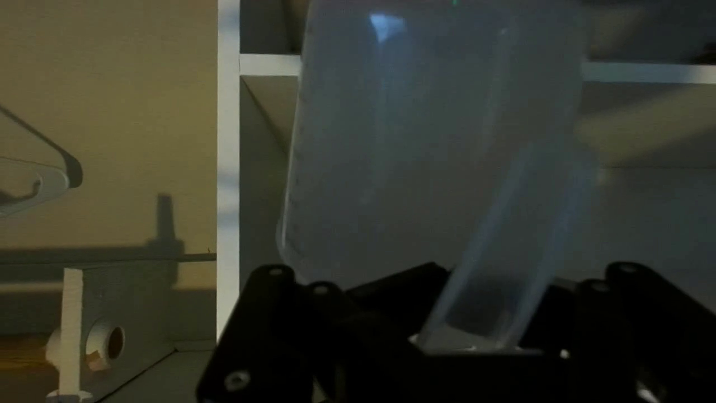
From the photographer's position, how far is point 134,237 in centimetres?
62.4

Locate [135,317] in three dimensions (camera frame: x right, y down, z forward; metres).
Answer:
(-0.261, 0.133, 0.479)

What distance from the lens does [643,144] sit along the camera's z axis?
470mm

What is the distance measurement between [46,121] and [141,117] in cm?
14.2

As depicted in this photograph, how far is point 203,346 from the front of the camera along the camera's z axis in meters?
0.59

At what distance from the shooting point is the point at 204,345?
0.59 m

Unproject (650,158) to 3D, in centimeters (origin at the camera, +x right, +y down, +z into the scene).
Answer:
(39.3, -6.2, 55.5)

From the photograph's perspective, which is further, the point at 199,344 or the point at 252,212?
the point at 199,344

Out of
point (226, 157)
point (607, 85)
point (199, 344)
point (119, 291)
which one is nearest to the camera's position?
point (226, 157)

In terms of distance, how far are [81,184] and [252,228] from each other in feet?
1.65

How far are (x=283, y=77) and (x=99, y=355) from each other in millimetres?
334

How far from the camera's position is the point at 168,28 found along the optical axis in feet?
2.09

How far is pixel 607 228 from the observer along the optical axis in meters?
0.63

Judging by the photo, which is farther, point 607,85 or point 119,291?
point 119,291

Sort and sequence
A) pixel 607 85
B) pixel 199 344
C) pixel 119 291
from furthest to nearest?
pixel 199 344, pixel 119 291, pixel 607 85

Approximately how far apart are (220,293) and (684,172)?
28.25 inches

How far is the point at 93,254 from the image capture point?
619mm

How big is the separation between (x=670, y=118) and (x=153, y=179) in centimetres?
64.8

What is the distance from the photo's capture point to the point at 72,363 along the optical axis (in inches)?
14.74

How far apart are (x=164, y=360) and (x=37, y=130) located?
404 mm

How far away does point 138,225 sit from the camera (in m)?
0.63

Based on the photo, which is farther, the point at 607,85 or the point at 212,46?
the point at 212,46

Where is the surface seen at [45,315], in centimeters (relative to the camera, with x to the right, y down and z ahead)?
(-46.2, 16.4, 60.4)
